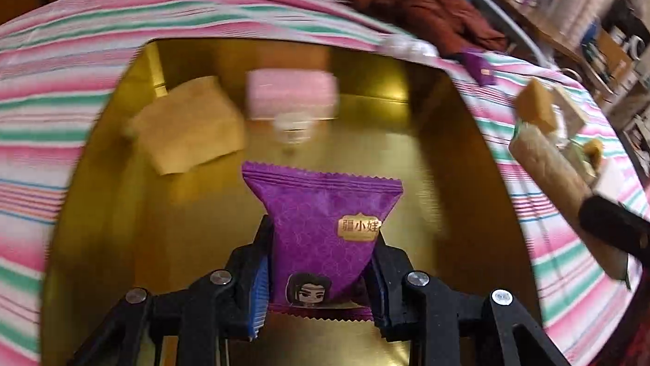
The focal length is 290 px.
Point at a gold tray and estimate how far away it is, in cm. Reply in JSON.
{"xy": [128, 226], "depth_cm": 15.6}
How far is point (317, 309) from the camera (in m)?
0.09
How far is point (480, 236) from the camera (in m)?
0.19
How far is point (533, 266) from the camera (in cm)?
13.3
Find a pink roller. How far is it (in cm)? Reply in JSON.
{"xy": [276, 92], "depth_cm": 20.9}
